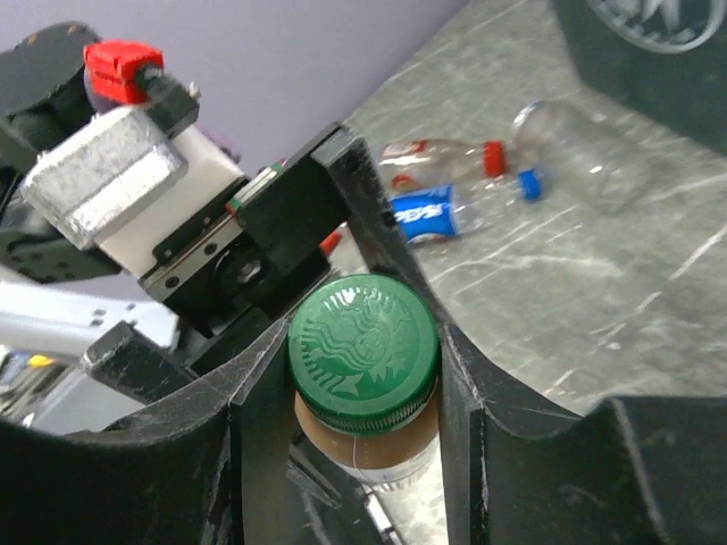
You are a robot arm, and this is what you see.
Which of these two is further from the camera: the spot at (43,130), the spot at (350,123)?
the spot at (350,123)
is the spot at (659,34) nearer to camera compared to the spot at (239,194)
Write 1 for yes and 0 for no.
0
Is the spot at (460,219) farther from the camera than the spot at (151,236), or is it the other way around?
the spot at (460,219)
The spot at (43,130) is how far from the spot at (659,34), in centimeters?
41.4 cm
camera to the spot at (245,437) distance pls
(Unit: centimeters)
9.1 cm
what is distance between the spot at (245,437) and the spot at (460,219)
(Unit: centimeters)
48.0 cm
